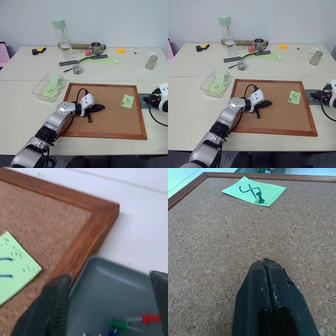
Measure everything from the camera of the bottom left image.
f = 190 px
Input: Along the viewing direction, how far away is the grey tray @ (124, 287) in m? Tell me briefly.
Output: 0.140 meters.
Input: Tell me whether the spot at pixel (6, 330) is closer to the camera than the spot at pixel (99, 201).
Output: yes
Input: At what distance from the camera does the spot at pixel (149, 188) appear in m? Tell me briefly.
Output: Looks like 0.195 meters.
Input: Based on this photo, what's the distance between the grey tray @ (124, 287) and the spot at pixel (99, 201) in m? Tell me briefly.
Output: Around 0.086 meters, point to point.
